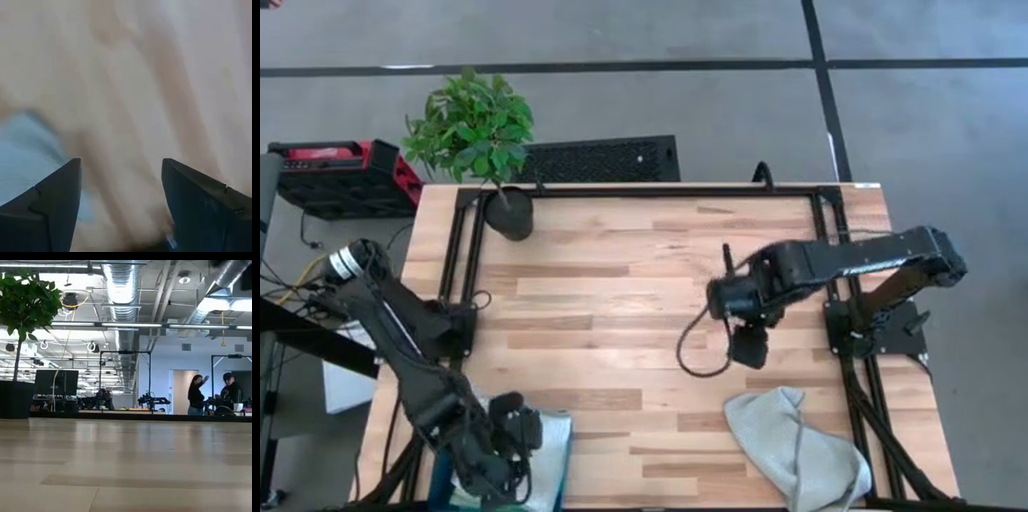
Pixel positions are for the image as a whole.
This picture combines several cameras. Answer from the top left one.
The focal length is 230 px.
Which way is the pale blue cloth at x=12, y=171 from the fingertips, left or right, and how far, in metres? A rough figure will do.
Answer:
left 0.14 m
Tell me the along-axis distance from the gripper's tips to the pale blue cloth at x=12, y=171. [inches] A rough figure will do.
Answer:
7 in
